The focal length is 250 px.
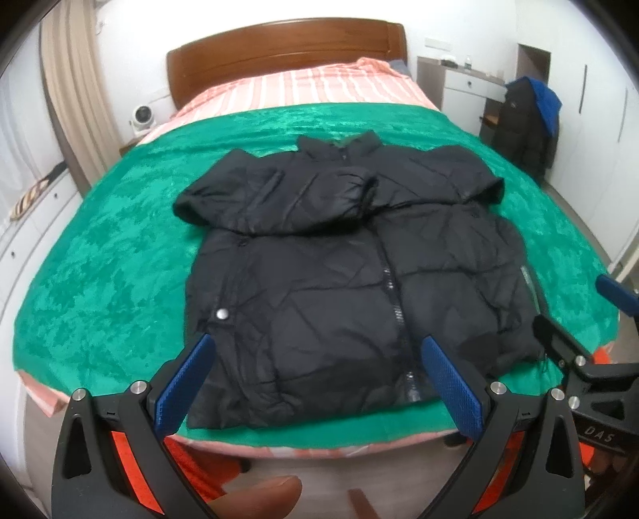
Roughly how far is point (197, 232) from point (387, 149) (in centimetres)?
48.2

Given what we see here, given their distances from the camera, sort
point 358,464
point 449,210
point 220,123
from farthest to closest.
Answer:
point 220,123 > point 358,464 > point 449,210

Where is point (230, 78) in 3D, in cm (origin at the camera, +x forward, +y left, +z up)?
(141.8, 67.5, 144.0)

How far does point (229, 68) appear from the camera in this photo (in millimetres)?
1366

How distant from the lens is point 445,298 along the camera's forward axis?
0.25m

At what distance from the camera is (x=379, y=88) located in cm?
125.3

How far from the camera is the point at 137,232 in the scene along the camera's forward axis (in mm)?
458

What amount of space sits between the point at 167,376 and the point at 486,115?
7.481ft

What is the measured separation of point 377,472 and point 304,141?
3.279 ft

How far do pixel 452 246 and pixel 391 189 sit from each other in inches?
5.53

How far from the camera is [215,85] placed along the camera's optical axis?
4.736 ft

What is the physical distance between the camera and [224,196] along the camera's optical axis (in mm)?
407

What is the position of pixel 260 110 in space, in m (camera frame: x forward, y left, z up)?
(1.001, 0.275, 0.742)

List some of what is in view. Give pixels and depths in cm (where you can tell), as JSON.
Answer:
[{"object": "black puffer jacket", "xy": [340, 264], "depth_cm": 29.4}, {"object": "green blanket", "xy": [104, 256]}]

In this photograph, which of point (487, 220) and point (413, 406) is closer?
point (413, 406)

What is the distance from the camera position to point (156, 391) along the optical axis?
0.205 feet

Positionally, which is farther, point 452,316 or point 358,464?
point 358,464

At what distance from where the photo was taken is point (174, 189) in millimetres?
552
